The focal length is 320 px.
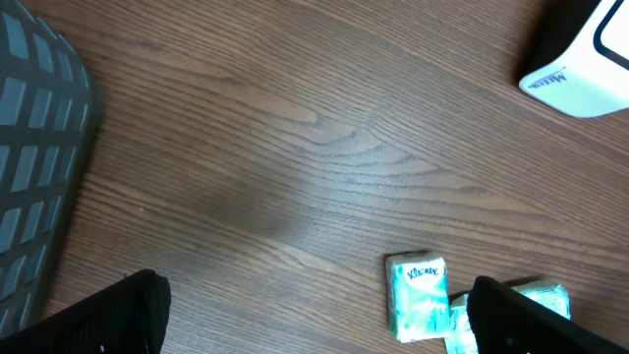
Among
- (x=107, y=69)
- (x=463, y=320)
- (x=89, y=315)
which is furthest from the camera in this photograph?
(x=463, y=320)

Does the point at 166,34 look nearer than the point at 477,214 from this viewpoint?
Yes

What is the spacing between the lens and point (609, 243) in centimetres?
34.5

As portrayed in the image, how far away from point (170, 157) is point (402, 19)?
248mm

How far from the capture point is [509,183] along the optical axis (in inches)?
12.76

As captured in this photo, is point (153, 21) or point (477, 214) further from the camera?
point (477, 214)

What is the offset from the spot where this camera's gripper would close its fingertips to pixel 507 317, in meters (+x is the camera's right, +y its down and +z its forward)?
(0.048, 0.001, -0.017)

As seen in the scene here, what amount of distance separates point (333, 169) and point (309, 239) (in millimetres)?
69

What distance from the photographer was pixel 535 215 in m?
0.33

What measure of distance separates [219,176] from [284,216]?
0.07m

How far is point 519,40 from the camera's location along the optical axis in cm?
31.7

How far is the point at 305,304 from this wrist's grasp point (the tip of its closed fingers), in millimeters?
224

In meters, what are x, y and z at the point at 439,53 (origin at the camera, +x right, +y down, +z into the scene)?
(0.119, -0.120, 0.306)

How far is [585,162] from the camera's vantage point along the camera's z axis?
33.5 centimetres

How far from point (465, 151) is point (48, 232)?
36.1cm

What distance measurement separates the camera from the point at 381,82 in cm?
30.0

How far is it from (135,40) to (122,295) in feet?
0.86

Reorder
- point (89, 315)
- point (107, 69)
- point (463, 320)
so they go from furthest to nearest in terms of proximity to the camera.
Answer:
1. point (463, 320)
2. point (107, 69)
3. point (89, 315)

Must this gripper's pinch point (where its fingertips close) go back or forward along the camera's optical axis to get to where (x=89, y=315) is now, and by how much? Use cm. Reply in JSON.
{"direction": "back", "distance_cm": 2.9}

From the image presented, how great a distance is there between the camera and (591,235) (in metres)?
0.34

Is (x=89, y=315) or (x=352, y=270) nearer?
(x=89, y=315)

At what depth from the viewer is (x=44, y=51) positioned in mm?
178

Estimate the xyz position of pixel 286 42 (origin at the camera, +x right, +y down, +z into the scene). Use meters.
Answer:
(-0.027, -0.122, 0.286)

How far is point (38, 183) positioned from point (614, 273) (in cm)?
53.2

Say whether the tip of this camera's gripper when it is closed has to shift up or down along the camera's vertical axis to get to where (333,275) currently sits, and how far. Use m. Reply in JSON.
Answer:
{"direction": "down", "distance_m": 0.059}

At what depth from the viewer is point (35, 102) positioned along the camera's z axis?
6.75 inches

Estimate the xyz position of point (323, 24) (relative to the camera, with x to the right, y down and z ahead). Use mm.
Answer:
(7, -140, 289)
